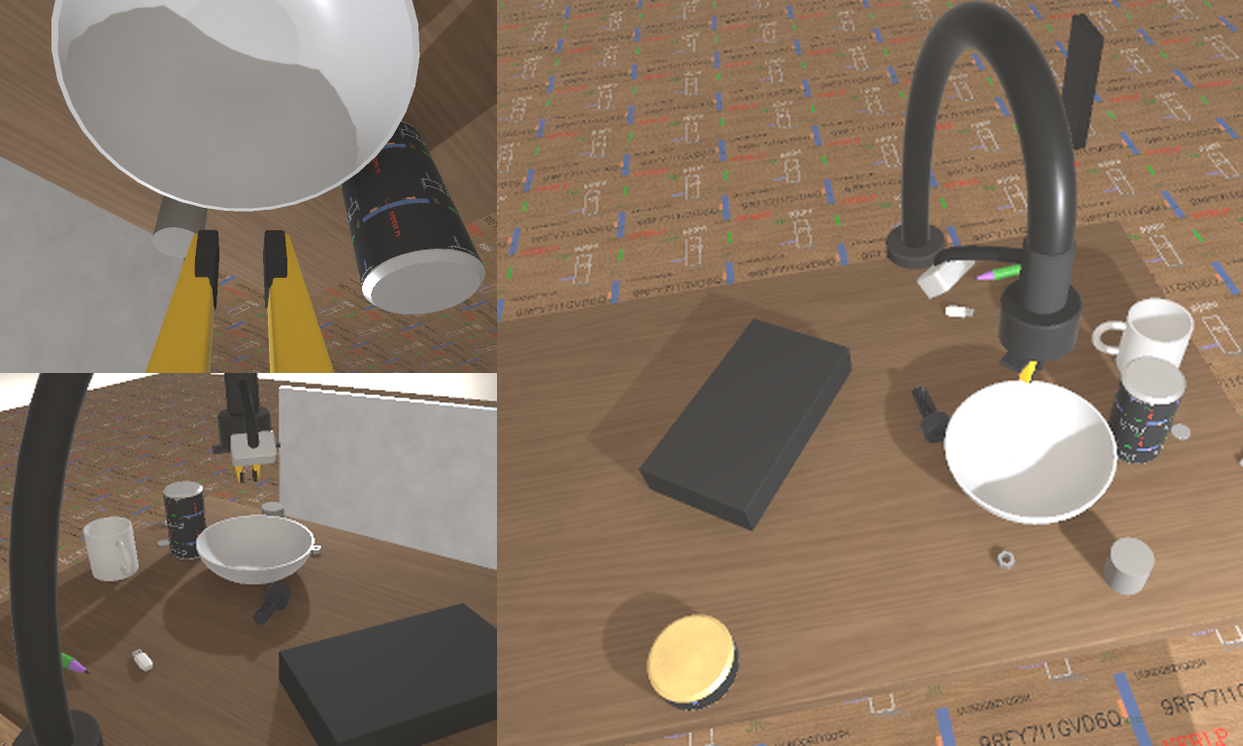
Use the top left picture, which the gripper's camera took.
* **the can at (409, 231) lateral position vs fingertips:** right: 8.9 centimeters
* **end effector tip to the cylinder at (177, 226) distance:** 19.4 centimeters
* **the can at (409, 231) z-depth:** 20.5 centimeters
